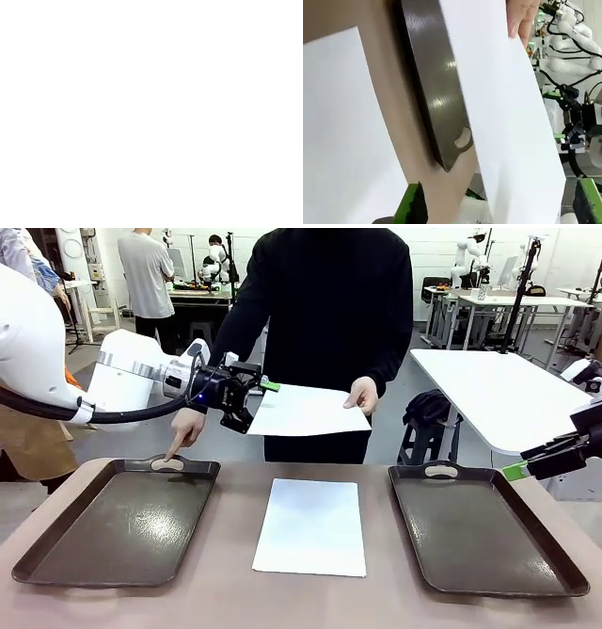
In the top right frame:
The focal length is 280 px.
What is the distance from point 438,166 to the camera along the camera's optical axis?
23.37 inches

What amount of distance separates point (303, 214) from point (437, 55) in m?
0.415

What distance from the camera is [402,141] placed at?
0.472 m

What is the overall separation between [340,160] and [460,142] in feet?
1.214

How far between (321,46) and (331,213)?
20.8 cm

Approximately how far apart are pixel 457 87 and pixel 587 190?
1.897 feet

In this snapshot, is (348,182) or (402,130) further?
(402,130)

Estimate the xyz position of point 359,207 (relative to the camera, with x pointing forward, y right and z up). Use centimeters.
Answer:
(36.4, -13.5, -13.6)

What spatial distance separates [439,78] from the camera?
0.590 meters

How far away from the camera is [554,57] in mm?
2102

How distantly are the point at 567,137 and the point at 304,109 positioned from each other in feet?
1.647

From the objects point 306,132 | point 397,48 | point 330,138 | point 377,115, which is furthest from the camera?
point 397,48

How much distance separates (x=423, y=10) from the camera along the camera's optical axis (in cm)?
52.0

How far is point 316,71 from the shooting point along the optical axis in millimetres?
301

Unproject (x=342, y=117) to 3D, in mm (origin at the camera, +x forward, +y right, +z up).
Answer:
(343, -145, -9)

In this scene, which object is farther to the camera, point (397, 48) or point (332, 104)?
point (397, 48)

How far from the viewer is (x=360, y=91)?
1.232ft

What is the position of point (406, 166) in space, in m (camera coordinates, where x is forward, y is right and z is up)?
(0.481, -0.083, -0.097)

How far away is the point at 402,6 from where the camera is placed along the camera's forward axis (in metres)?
0.415

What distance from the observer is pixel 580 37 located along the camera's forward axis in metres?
1.923

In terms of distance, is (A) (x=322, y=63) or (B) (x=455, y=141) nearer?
(A) (x=322, y=63)

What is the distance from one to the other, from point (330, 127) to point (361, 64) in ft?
0.340

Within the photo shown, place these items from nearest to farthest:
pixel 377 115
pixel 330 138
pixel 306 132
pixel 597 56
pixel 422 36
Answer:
pixel 306 132, pixel 330 138, pixel 377 115, pixel 422 36, pixel 597 56
